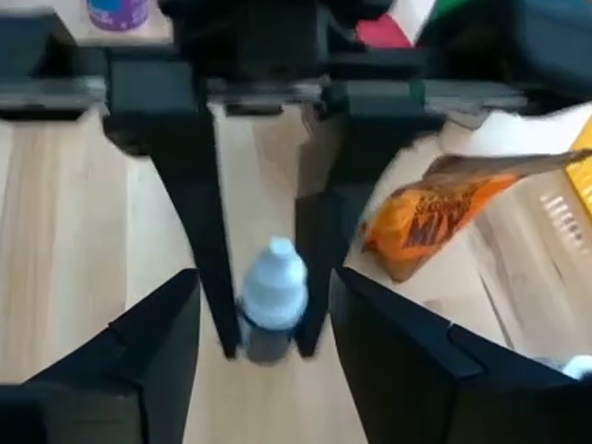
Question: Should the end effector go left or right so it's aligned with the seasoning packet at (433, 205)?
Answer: right

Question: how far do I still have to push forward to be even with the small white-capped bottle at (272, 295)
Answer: 7 millimeters

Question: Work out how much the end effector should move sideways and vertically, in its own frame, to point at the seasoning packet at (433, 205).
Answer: 94 millimeters right, 23 millimeters down

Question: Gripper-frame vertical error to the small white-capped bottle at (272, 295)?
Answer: 5 millimeters down

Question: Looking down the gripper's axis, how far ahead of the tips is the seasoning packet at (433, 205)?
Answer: 128 millimeters

